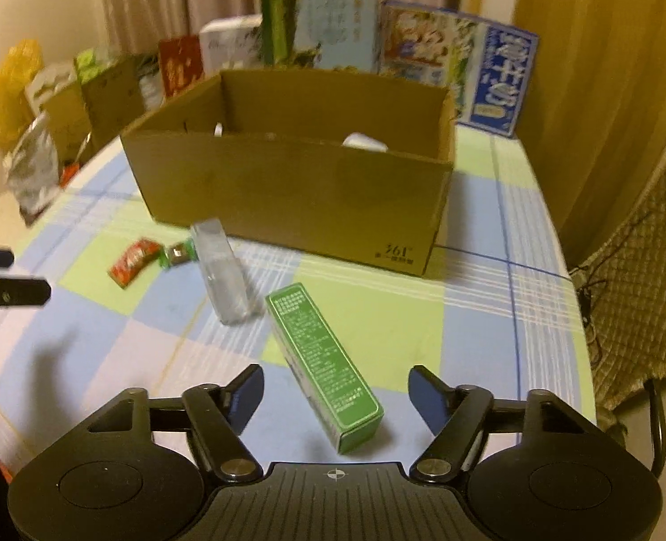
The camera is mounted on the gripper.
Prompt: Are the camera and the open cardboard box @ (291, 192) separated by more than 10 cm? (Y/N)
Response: Y

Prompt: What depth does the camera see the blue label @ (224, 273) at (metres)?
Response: 0.261

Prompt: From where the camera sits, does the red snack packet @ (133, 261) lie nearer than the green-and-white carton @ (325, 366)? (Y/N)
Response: N

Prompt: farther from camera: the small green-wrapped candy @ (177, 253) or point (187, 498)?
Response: small green-wrapped candy @ (177, 253)

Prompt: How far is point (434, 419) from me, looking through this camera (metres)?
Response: 0.101

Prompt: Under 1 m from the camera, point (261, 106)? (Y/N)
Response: Y

